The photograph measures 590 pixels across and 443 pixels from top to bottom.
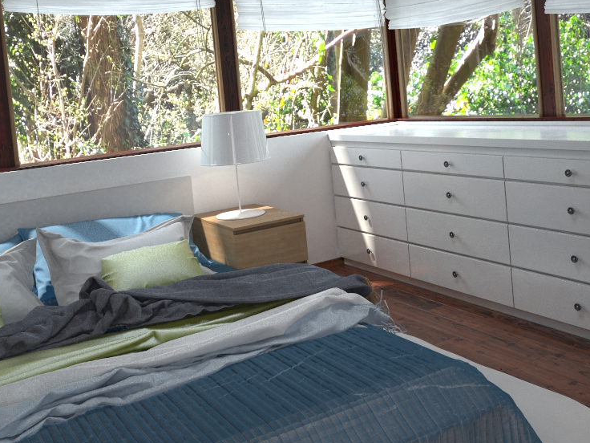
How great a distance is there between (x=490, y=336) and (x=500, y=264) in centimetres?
39

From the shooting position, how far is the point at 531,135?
333 cm

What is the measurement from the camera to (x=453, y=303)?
3785mm

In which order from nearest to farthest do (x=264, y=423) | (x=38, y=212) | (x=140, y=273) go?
(x=264, y=423)
(x=140, y=273)
(x=38, y=212)

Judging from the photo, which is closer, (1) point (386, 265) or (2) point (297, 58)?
(1) point (386, 265)

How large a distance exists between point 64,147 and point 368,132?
6.02 ft

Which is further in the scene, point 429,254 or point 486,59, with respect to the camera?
point 486,59

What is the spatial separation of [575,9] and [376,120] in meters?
1.72

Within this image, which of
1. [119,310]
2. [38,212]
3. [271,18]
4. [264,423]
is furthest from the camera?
[271,18]

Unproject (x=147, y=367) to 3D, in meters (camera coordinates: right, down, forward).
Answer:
(-0.48, 0.47, 2.38)

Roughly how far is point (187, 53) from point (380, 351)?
249cm

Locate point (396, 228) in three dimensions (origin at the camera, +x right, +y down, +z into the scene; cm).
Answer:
(60, 4, 416)

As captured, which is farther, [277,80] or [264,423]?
[277,80]

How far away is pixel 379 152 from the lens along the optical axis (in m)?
4.16

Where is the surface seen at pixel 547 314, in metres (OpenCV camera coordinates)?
(1.16, 0.42, 3.28)

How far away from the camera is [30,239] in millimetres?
3413

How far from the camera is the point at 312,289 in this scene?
112 inches

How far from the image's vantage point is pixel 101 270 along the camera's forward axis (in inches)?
130

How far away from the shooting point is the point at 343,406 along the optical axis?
2092 millimetres

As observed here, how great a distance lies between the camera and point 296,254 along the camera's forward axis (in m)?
3.87

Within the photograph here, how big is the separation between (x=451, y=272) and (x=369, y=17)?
2014 mm

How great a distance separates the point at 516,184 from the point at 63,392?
7.06 feet

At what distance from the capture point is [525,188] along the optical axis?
323 centimetres
